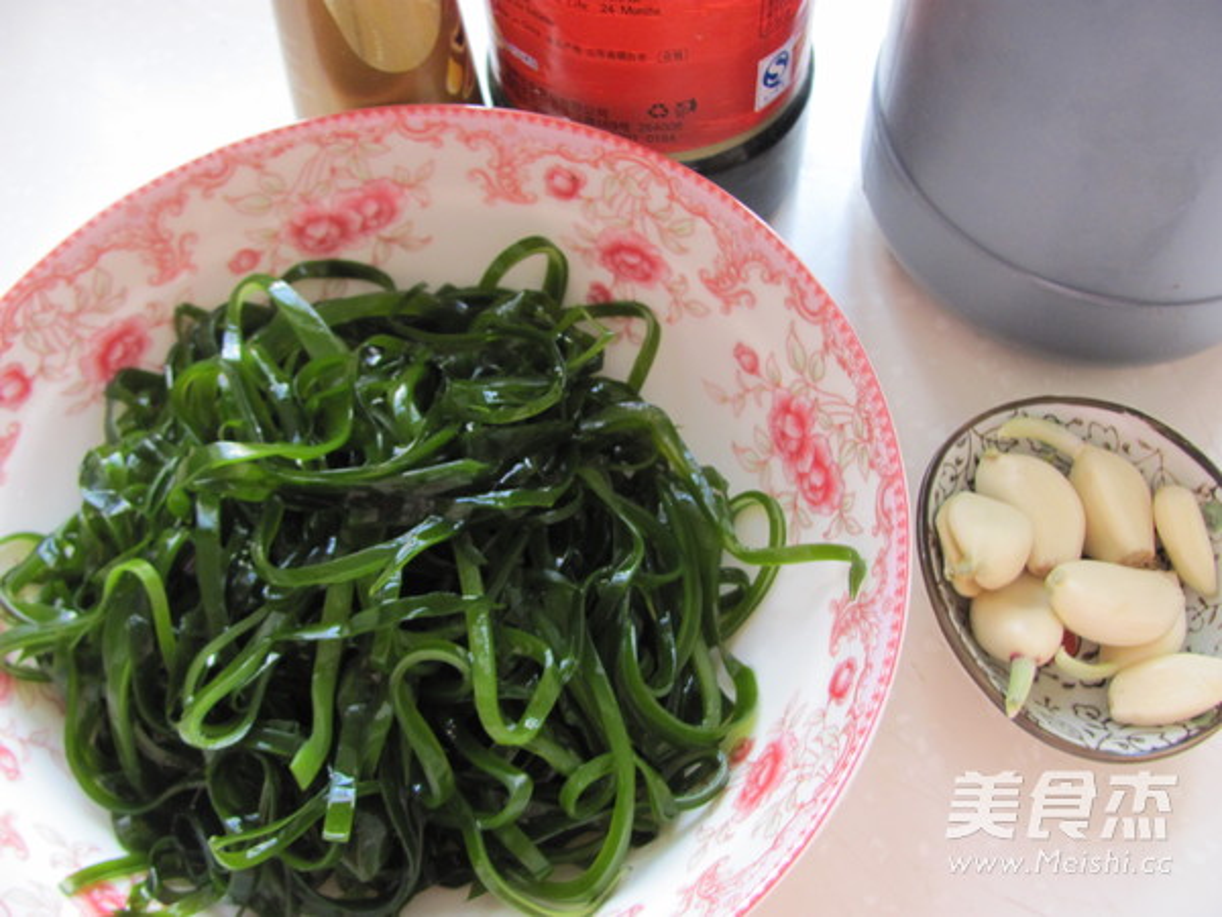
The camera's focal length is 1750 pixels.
The peeled garlic clove at pixel (1115, 602) sits 14.6 in from the camera.
The surface at (520, 530) has a depth from the camera of 14.6 in.
The surface at (1084, 553) has a depth from the camera of 15.4 in.
The estimated depth of the surface at (314, 265) from the camera is 16.2 in.
Looking through the camera, the surface at (713, 155) is about 16.2 in away.
The distance from the peeled garlic clove at pixel (1115, 602) to the surface at (713, 155) is 5.4 in.
